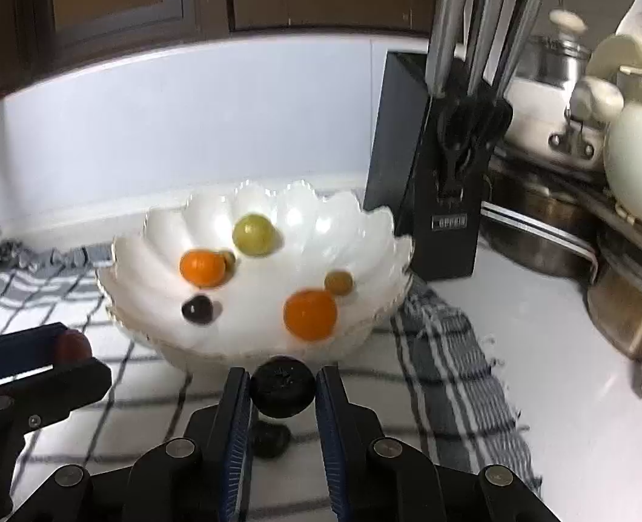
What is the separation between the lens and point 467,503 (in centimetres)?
6.4

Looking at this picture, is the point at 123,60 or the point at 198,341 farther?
the point at 123,60

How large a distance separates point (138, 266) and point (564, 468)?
1.374 feet

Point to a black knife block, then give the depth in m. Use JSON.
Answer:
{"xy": [435, 175], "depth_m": 0.342}

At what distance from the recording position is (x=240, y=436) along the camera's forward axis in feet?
0.304

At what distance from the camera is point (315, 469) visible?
21.5 cm

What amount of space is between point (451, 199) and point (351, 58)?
22.9cm

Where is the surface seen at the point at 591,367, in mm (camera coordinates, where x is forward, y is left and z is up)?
(278, -262, -96)

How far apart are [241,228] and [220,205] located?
0.056 meters

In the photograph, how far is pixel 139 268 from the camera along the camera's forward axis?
0.346 meters

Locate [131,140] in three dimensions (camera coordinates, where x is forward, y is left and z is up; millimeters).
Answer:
(423, 243, 160)

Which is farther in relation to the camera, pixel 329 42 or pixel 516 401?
pixel 329 42

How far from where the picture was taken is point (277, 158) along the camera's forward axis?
0.484 m

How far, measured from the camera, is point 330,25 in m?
0.457

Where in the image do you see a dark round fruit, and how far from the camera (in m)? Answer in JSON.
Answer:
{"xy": [281, 385], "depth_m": 0.116}

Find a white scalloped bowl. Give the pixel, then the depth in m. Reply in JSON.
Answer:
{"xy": [374, 236], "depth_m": 0.374}

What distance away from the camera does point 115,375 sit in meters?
0.274

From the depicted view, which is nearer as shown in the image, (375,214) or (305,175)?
(375,214)

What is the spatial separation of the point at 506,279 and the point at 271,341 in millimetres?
278

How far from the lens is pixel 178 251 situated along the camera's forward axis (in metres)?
0.395
